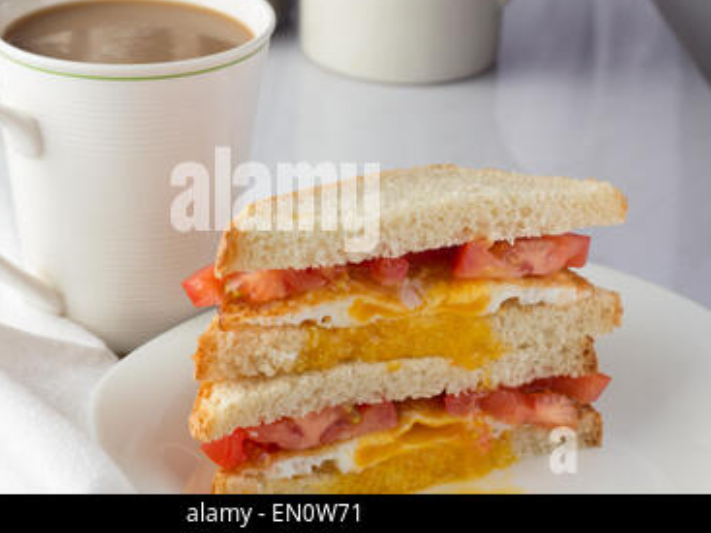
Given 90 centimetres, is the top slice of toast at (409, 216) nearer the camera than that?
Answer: yes
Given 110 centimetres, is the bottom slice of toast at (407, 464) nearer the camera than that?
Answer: yes
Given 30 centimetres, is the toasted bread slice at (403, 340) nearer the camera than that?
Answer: no
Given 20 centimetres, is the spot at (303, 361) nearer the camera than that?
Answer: no
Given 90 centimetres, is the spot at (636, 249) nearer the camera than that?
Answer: yes
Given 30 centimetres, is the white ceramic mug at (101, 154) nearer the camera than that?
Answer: no
